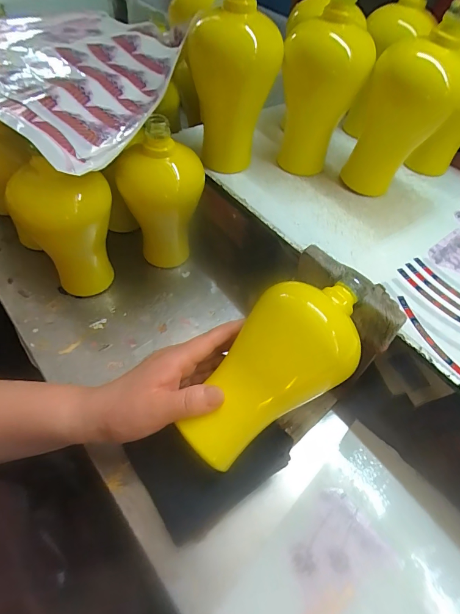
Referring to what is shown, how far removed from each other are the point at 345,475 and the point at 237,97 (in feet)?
1.472

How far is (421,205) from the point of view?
48.6 cm

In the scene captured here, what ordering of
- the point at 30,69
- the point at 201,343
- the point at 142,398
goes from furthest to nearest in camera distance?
the point at 30,69 > the point at 201,343 > the point at 142,398

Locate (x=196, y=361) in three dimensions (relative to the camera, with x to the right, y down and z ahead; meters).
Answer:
(-0.030, 0.049, 0.332)

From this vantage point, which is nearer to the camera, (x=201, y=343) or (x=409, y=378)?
(x=201, y=343)

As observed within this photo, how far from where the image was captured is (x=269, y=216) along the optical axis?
0.455 m

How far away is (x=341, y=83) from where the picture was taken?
0.409 m

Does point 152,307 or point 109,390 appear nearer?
point 109,390

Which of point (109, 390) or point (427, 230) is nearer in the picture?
point (109, 390)

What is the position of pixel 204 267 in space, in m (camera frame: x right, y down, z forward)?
(-0.038, -0.062, 0.549)

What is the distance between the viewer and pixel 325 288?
0.348 metres

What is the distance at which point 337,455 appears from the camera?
0.403m

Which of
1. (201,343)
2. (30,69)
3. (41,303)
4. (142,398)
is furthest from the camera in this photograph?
(41,303)

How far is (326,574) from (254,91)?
1.639ft

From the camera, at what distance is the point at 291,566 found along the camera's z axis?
341mm

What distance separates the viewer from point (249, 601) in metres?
0.325

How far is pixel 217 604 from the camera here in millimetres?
324

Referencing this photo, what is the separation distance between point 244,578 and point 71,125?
472mm

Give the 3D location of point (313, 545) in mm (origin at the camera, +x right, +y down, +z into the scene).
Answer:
(80, 227, 351)

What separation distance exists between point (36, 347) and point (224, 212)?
0.977 feet

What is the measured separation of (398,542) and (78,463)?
0.358 metres

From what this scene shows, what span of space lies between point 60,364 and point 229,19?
0.428m

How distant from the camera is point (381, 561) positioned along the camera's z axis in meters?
0.346
